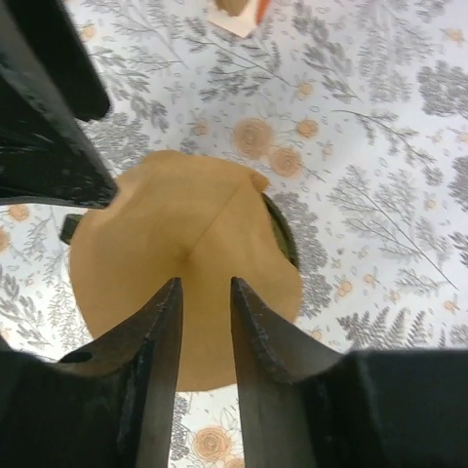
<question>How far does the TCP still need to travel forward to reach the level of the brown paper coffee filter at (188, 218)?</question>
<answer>1.1 inches</answer>
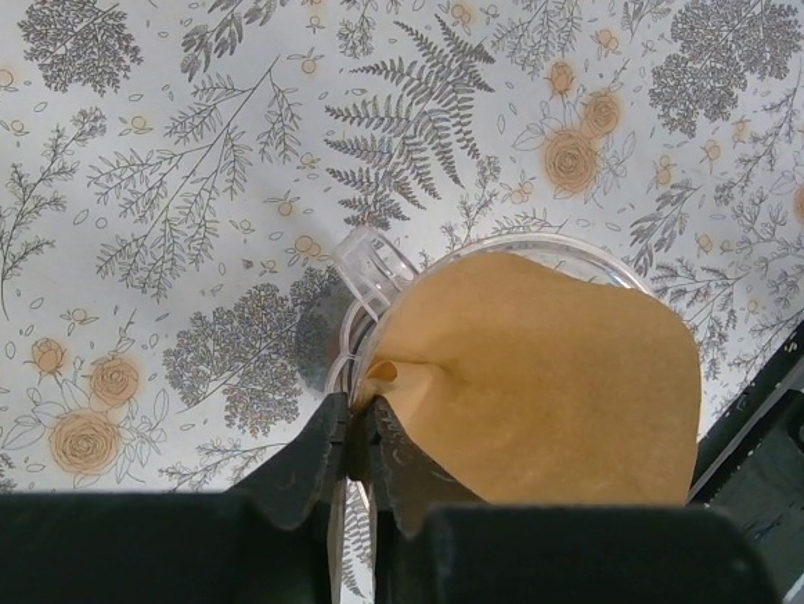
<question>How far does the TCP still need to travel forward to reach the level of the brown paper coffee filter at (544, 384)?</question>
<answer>0.9 inches</answer>
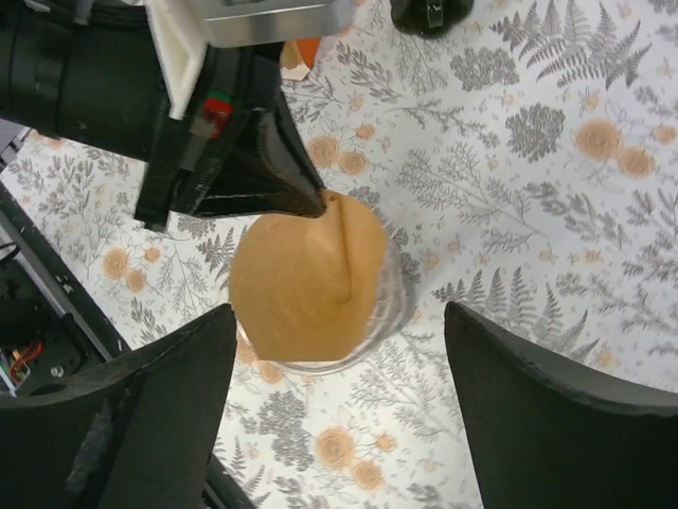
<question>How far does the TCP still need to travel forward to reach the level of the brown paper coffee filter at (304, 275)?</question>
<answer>3.4 inches</answer>
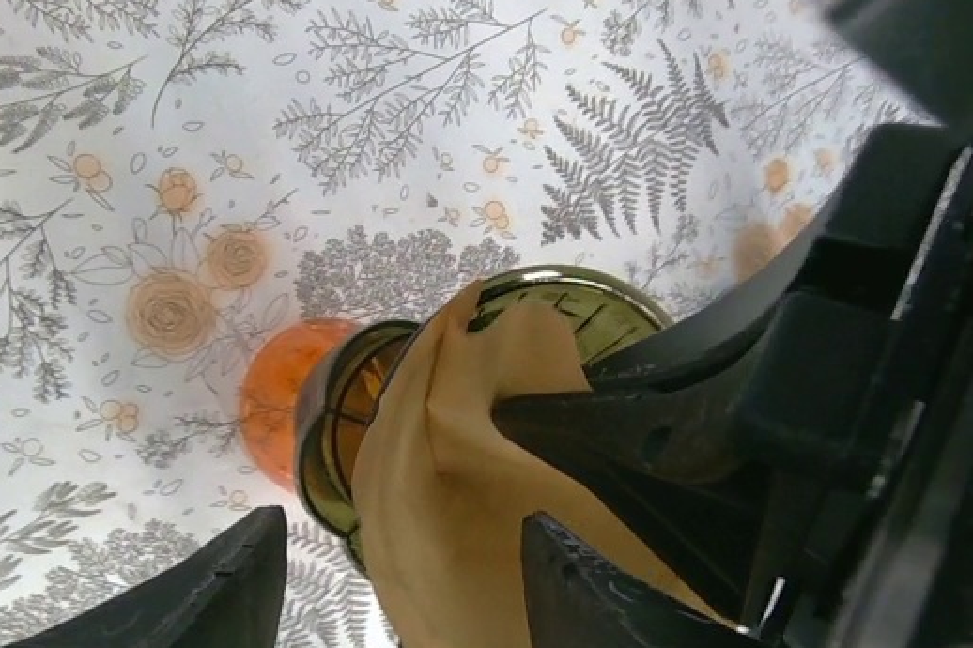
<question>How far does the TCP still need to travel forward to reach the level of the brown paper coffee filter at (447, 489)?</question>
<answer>0.9 inches</answer>
